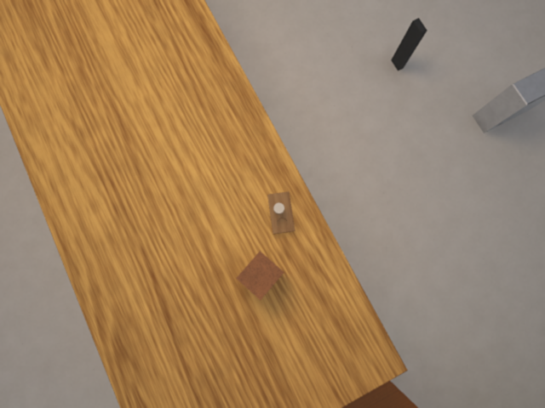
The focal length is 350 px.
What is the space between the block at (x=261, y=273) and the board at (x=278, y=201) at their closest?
Roughly 5.3 cm
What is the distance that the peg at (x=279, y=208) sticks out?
Roughly 2.0 cm
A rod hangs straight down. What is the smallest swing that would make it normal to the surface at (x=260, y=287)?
Roughly 0°
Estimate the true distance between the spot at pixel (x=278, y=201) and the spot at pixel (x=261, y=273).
Roughly 19.1 cm
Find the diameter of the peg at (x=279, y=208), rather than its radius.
Roughly 2.6 cm
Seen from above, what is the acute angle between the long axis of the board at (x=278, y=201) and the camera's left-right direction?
Roughly 82°
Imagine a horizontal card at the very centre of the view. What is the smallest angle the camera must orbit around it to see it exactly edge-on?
Roughly 79°
